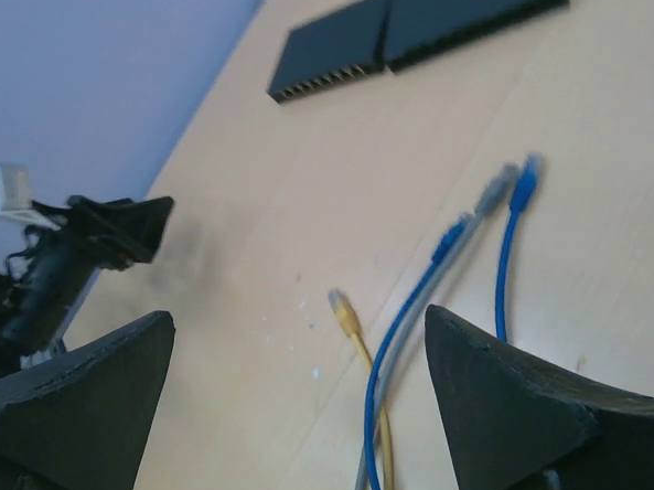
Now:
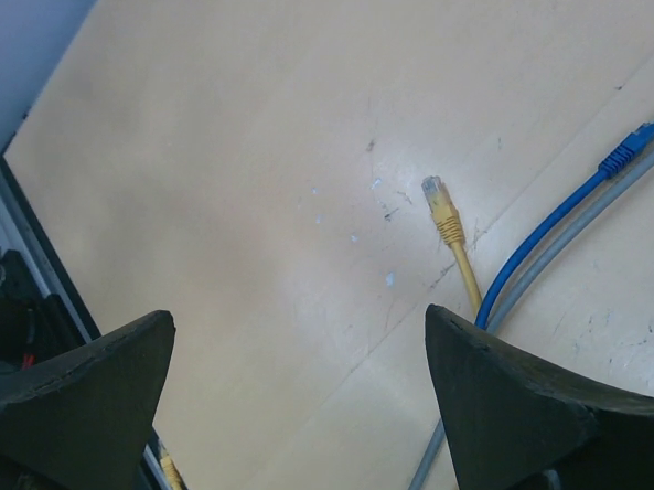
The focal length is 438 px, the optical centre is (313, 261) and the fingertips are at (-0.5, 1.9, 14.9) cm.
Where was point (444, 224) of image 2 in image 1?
[344, 321]
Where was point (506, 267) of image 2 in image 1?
[384, 342]
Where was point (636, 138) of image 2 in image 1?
[448, 236]
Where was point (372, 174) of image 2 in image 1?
[300, 298]
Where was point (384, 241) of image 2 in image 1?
[310, 345]
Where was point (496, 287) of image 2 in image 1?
[379, 359]
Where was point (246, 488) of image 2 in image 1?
out of view
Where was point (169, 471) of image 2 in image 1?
out of view
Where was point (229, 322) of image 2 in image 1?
[208, 433]
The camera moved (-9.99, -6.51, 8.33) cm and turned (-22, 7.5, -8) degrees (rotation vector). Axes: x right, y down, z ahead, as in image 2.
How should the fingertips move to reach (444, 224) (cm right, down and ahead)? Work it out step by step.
Match in image 1: (344, 321)
Lens distortion: small
Corrected for the turn = (344, 321) rotated by (22, -7.5, 8) degrees = (289, 150)
Shift in x = 289 - 444 = -155 px
Pixels from centre = 289 - 313 = -24 px
Depth = (focal length × move right - pixels from centre × move ahead) / shift = (438 × (-9.99) - (-24) × 8.33) / (-155) = (-4375.62 - (-199.92)) / (-155) = -4175.7 / (-155) = 26.9 cm
Right of the camera = (x - centre x) × depth / focal length = (444 - 313) × 26.9 / 438 = 8.0 cm
Down from the camera = (y - centre y) × depth / focal length = (224 - 261) × 26.9 / 438 = -2.3 cm
From the fingertips = (right, down, depth) - fingertips = (8.0, -2.3, 26.9) - (-0.5, 1.9, 14.9) = (8.5, -4.2, 12.0) cm
Between the fingers? no
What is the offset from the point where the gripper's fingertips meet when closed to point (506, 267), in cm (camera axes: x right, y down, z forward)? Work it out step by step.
Match in image 1: (384, 342)
Lens distortion: small
Corrected for the turn = (384, 342) rotated by (22, -7.5, 8) degrees = (326, 177)
Shift in x = 326 - 506 = -180 px
Pixels from centre = 326 - 313 = 13 px
Depth = (focal length × move right - pixels from centre × move ahead) / shift = (438 × (-9.99) - 13 × 8.33) / (-180) = (-4375.62 - 108.29) / (-180) = -4483.91 / (-180) = 24.9 cm
Right of the camera = (x - centre x) × depth / focal length = (506 - 313) × 24.9 / 438 = 11.0 cm
Down from the camera = (y - centre y) × depth / focal length = (267 - 261) × 24.9 / 438 = 0.3 cm
From the fingertips = (right, down, depth) - fingertips = (11.0, 0.3, 24.9) - (-0.5, 1.9, 14.9) = (11.5, -1.6, 10.0) cm
Between the fingers? no
